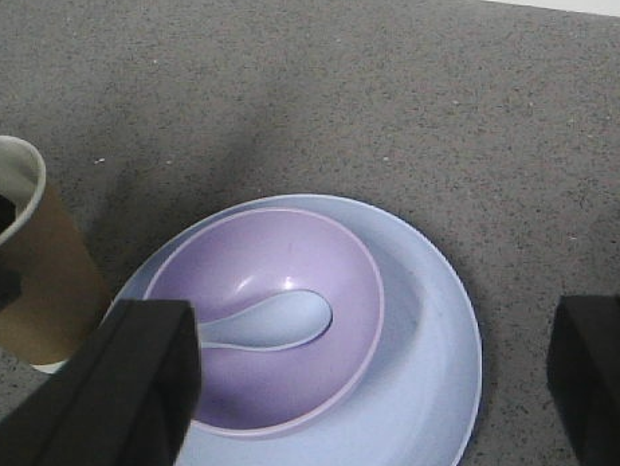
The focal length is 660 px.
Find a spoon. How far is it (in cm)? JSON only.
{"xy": [287, 320], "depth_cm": 40.3}
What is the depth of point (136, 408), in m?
0.082
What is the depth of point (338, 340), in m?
0.393
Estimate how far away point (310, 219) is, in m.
0.396
